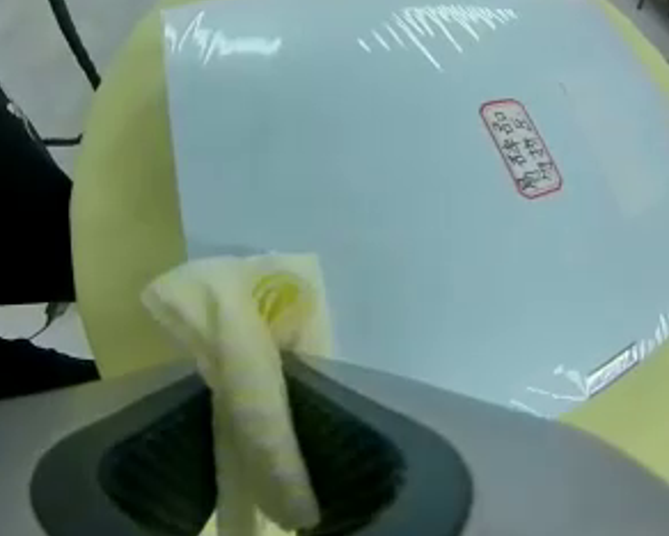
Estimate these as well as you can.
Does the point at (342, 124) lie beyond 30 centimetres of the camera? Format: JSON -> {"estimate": false}
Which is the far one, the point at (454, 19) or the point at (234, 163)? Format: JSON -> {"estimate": "point at (454, 19)"}
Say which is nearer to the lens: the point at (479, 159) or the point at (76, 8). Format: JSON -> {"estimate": "point at (479, 159)"}
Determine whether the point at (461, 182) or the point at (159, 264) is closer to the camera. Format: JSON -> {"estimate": "point at (461, 182)"}
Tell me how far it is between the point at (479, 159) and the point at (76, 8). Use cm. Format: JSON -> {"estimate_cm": 175.0}
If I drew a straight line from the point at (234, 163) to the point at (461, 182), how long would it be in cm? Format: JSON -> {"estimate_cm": 9.7}
